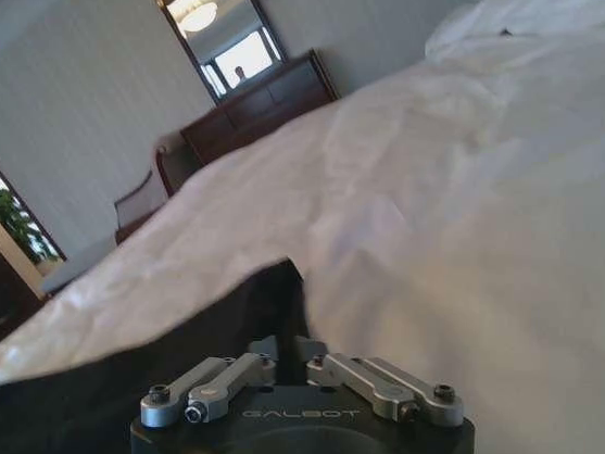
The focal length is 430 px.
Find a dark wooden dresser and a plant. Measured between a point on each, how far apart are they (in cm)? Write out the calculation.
Dark wooden dresser: at (298, 86), depth ≈ 301.0 cm
Plant: at (5, 207), depth ≈ 516.1 cm
Offset in the image plane ≈ 345.8 cm
Depth offset = 516.1 - 301.0 = 215.1 cm
Straight-line distance = √(offset in the image plane² + depth offset²) = √(345.8² + 215.1²) = 407.2 cm
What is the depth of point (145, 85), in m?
3.664
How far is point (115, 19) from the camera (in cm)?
347.4
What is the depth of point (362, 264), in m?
0.335
